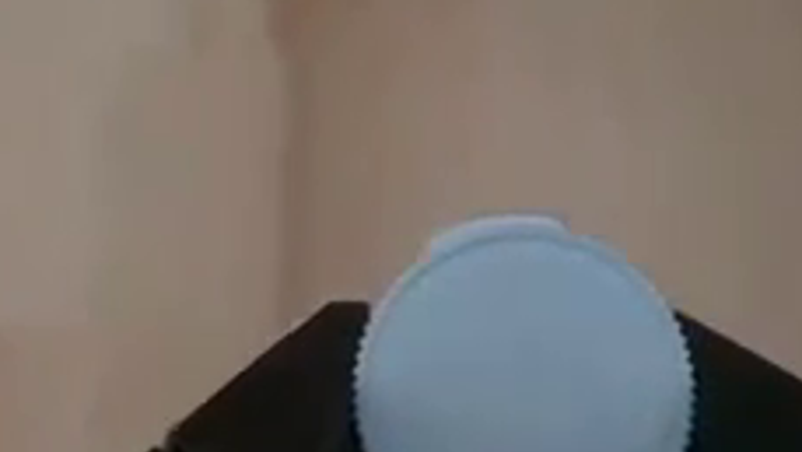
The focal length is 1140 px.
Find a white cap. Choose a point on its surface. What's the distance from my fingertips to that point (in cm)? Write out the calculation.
Where the fingertips would meet: pixel (516, 377), depth ≈ 11.0 cm
White cap: pixel (523, 362), depth ≈ 8.6 cm
Forward = object depth − fingertip depth = 8.6 − 11.0 = -2.4 cm
Right of the fingertips ≈ -0.2 cm
Down from the fingertips ≈ -0.5 cm
Distance = √(forward² + right² + down²) = √((-2.4)² + (-0.2)² + (-0.5)²) = 2.5 cm
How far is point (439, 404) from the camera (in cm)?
8.5
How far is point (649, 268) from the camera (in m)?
0.238
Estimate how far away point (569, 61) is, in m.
0.251
